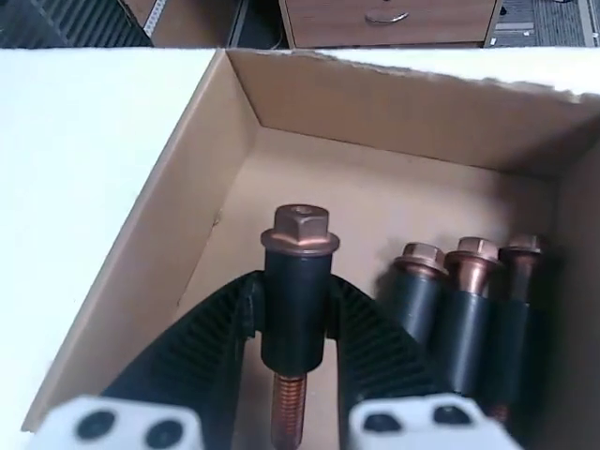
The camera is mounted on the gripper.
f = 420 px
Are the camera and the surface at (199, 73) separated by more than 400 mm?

no

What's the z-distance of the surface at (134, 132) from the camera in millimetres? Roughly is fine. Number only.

237

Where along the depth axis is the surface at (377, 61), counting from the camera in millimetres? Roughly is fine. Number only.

225

